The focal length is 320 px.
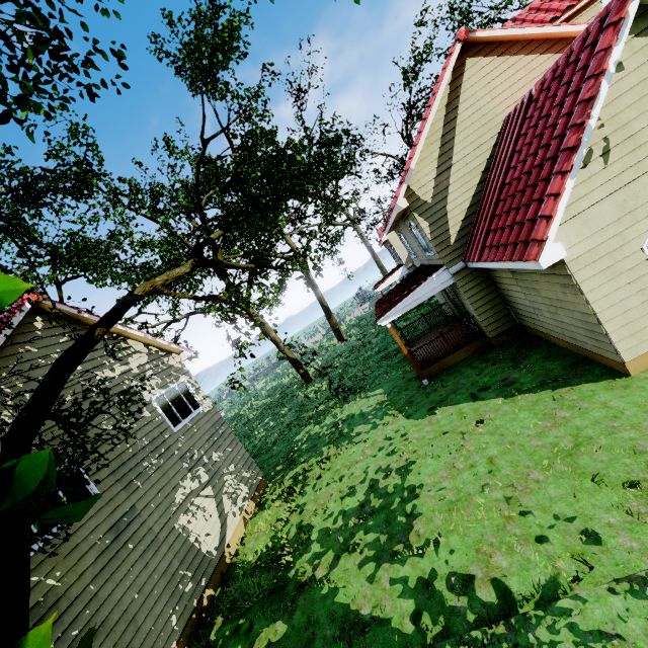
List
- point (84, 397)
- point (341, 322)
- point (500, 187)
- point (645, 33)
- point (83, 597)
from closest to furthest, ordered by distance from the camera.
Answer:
point (84, 397), point (645, 33), point (83, 597), point (500, 187), point (341, 322)

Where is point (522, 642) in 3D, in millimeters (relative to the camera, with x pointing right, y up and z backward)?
(2538, -4062, -4133)

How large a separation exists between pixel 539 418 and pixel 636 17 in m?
7.91

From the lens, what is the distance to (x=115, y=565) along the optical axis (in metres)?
7.30

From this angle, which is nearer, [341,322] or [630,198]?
[630,198]

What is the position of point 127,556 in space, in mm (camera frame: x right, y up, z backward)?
(-4616, -5446, -7594)

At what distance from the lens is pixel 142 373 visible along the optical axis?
36.0ft

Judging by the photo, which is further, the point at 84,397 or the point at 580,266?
the point at 580,266

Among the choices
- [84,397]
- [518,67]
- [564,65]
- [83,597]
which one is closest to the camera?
[84,397]

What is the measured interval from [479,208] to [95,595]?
1449cm

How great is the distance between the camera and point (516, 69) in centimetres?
1038

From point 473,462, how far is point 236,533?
26.2 ft

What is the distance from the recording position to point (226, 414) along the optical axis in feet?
120

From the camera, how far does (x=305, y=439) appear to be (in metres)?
15.2

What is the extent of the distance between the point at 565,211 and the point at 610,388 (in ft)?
12.8

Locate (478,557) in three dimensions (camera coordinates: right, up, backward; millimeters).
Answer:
(2608, -3942, -5473)

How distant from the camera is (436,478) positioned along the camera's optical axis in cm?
775

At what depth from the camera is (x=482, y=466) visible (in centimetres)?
723

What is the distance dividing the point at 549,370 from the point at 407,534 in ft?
19.0

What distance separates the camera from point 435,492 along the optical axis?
7.36 meters

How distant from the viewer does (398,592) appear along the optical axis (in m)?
5.76

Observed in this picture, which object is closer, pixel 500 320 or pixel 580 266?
pixel 580 266

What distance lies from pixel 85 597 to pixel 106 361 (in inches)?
231
